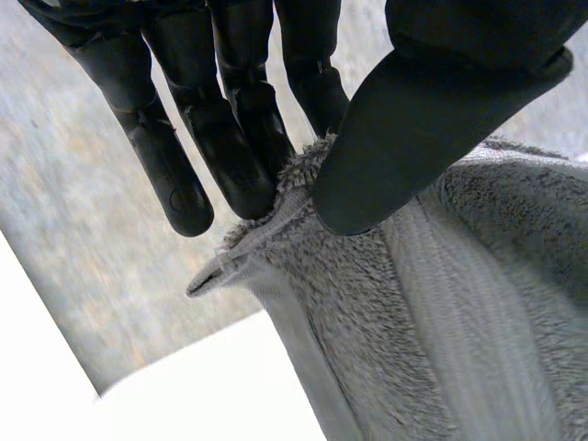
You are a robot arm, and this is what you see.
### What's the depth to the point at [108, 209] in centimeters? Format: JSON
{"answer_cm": 63.3}

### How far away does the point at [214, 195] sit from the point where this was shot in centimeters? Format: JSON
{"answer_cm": 66.3}

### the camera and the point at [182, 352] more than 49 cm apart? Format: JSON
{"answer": true}

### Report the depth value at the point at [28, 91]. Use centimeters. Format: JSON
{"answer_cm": 58.8}

